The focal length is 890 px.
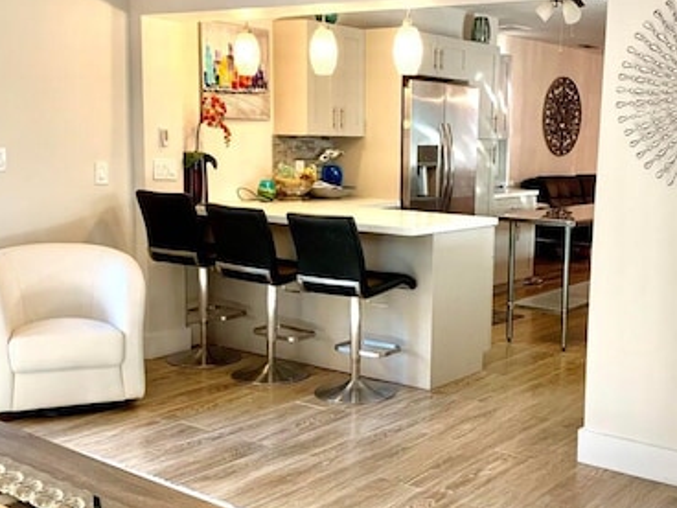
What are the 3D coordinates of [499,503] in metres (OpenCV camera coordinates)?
(0.63, 0.98, 3.43)

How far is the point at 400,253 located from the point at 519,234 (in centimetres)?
348

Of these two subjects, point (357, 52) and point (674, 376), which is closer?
point (674, 376)

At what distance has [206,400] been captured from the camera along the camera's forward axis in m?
4.83

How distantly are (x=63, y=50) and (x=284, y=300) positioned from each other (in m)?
1.91

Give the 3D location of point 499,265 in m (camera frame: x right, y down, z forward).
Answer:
(1.43, 0.11, 7.83)

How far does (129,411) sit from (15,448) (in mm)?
2045

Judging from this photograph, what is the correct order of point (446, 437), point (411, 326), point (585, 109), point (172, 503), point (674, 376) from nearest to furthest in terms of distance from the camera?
point (172, 503) < point (674, 376) < point (446, 437) < point (411, 326) < point (585, 109)

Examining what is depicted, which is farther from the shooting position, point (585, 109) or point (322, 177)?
point (585, 109)

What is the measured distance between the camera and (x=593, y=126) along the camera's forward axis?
1064cm

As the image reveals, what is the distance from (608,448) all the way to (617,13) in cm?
183

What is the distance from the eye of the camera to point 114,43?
5.50 metres

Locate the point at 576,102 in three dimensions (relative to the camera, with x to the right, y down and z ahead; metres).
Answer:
(2.79, -1.78, 10.29)

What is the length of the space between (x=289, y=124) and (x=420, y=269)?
6.44 feet

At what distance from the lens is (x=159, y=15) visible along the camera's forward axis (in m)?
5.42

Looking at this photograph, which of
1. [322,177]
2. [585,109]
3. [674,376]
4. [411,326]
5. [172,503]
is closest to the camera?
[172,503]

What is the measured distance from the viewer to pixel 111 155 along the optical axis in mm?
5549

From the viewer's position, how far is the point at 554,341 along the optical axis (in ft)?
20.0

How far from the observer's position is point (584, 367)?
17.7ft

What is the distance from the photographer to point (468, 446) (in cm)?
408

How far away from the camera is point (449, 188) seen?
7.50m

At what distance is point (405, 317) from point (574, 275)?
13.5 ft

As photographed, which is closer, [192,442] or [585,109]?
[192,442]
